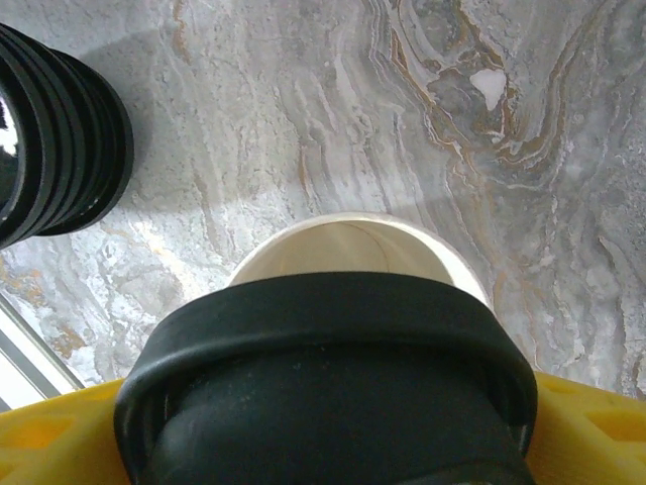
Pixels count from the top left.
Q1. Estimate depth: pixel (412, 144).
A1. 0.218 metres

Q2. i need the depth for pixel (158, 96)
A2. 0.211 metres

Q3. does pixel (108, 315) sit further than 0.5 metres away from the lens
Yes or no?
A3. no

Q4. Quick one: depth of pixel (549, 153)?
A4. 0.220 metres

